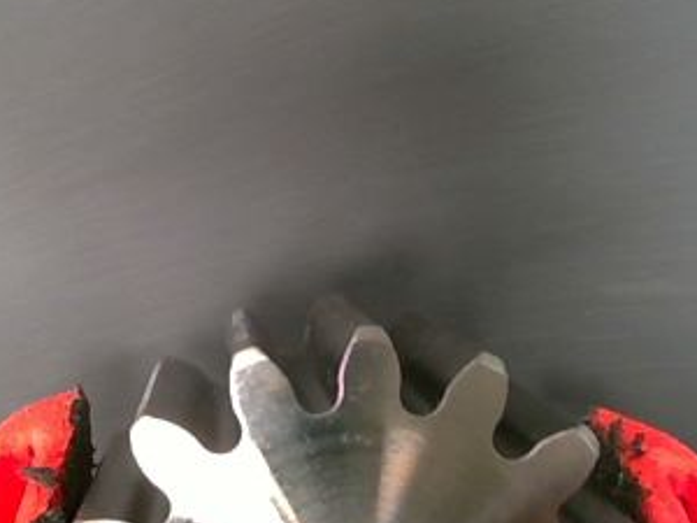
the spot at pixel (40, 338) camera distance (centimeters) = 11.4
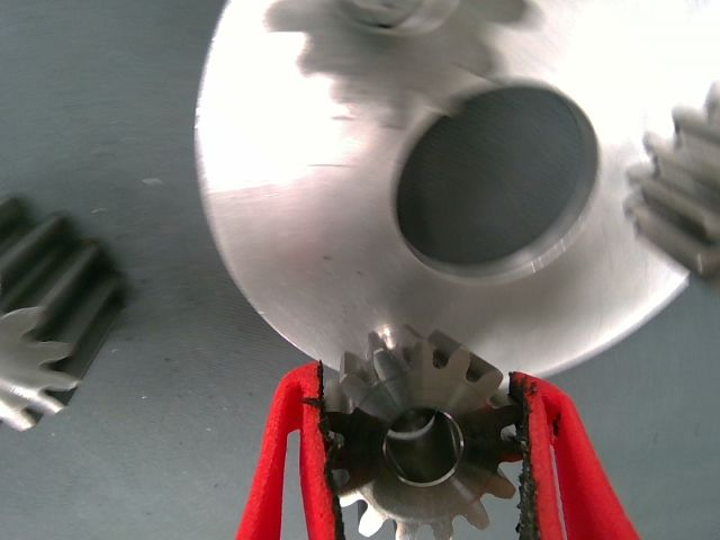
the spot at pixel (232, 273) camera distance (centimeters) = 11.4
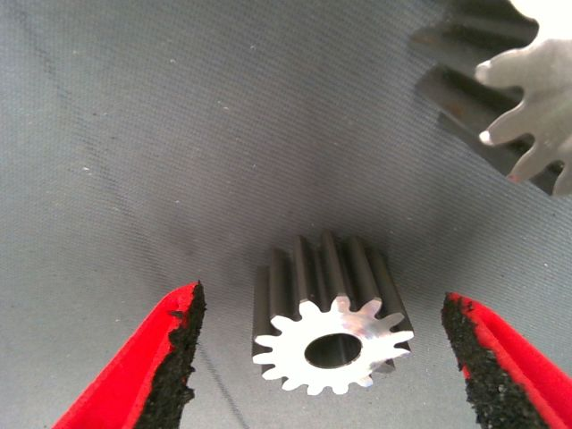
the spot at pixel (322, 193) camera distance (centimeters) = 9.4
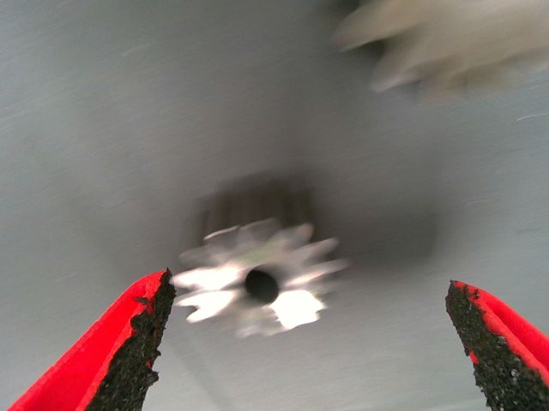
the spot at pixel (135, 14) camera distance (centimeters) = 7.4
